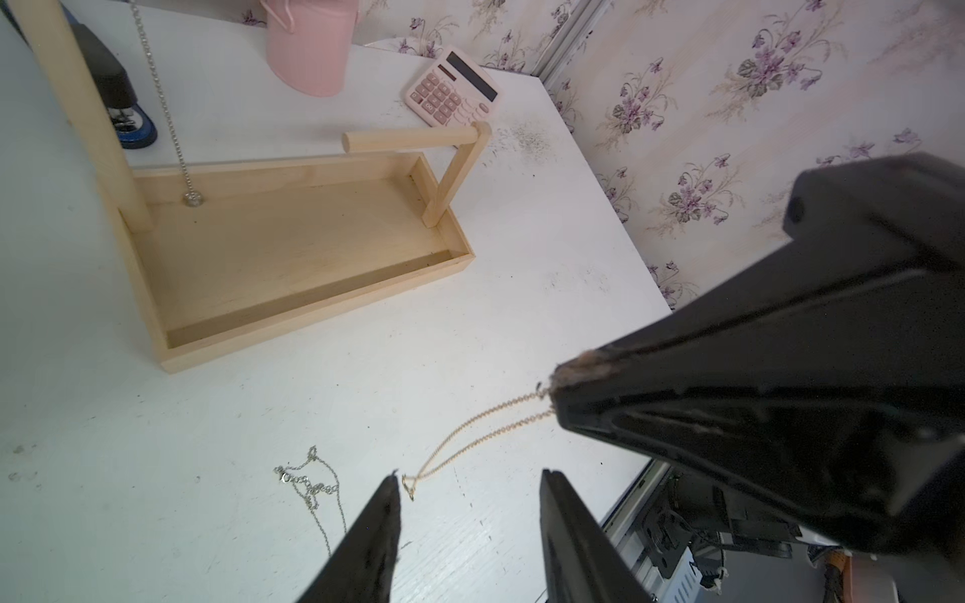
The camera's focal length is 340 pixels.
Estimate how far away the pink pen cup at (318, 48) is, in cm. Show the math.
Physical size ~ 9.4 cm
Edges: (266, 48), (350, 48)
Apparent size = 350 - 266 = 84 px
Depth = focal length * physical size / apparent size = 340 * 9.4 / 84 = 38.0 cm
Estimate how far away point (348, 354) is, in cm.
33.5
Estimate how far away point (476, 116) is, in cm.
55.1
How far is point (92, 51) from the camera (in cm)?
26.8
